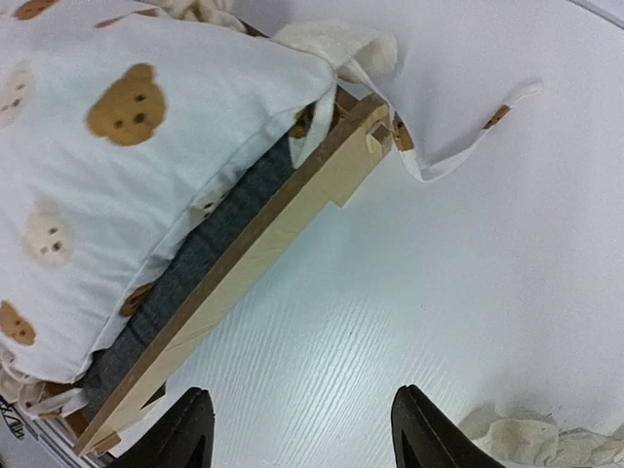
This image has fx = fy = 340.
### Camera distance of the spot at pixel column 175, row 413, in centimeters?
7.6 centimeters

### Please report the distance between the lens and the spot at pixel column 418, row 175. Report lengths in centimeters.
25.4 centimeters

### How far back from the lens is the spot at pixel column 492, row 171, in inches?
9.5 inches

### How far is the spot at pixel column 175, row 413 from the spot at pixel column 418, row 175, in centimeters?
23.8 centimeters

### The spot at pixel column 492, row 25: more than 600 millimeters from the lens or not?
nope

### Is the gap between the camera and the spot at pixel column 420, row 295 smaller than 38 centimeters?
yep

